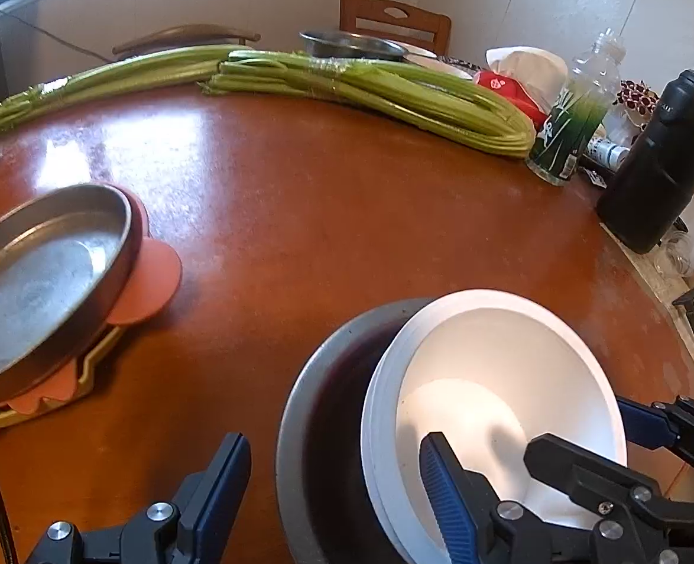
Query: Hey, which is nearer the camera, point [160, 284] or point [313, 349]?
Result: Point [160, 284]
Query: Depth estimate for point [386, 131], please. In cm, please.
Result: 38.0 cm
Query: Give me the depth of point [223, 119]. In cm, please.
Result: 34.0 cm
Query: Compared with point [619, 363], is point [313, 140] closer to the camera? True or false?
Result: False
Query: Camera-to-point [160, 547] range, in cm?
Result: 5.2 cm
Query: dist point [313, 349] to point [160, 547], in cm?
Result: 12.9 cm
